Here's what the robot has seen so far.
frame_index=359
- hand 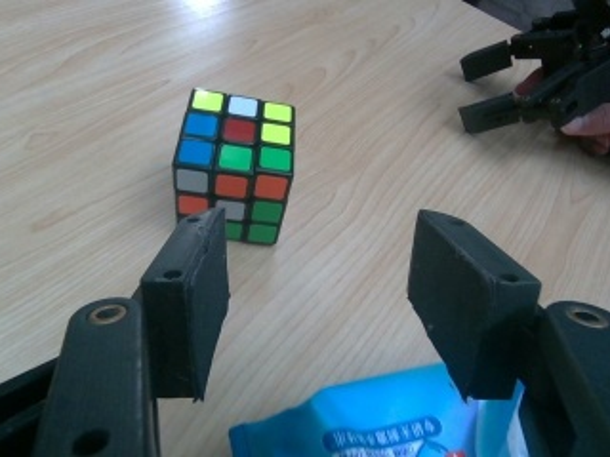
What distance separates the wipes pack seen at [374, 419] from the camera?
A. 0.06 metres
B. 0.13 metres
B.

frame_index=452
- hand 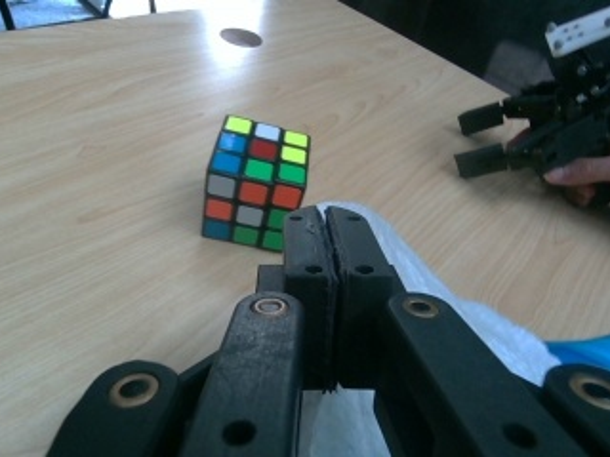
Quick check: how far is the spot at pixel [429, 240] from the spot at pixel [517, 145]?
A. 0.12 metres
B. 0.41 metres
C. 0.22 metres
A.

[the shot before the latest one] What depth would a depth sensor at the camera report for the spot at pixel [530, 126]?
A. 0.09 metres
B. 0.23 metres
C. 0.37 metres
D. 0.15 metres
C.

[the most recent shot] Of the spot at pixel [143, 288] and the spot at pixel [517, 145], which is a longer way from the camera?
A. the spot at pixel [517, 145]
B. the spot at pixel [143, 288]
A.

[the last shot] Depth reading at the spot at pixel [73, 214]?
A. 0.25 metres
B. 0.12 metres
A.

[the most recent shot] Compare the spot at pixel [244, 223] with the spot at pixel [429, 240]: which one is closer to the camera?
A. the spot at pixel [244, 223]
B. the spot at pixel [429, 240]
A.

